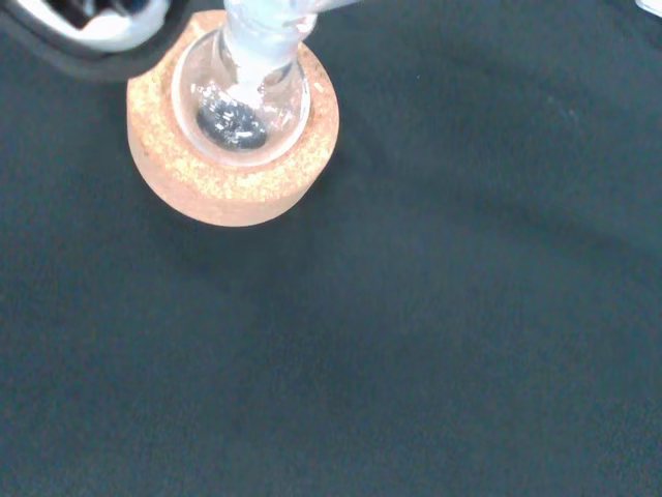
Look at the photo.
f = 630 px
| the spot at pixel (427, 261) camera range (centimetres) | 27.6 |
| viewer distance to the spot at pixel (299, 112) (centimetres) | 23.8 |
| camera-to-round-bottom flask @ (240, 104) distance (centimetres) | 22.2 |
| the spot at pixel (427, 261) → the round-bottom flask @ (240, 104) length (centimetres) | 10.7 |
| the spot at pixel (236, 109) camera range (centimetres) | 22.4 |
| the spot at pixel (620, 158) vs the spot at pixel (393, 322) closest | spot at pixel (393, 322) |
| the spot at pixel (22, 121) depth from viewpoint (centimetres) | 23.8 |
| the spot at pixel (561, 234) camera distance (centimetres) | 30.2 |
